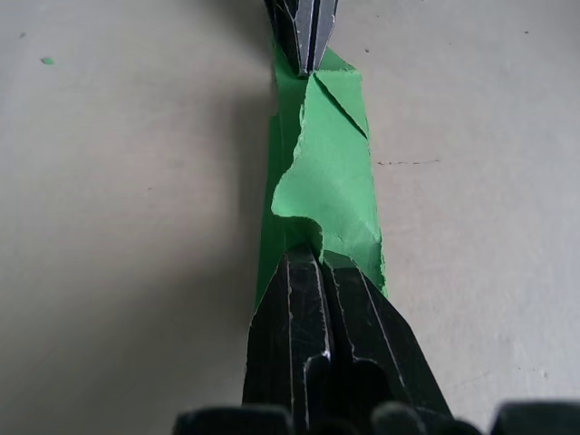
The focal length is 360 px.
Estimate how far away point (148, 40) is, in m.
0.123
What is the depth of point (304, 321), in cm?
6.3
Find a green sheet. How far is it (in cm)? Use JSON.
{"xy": [321, 203], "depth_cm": 10.7}
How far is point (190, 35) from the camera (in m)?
0.130
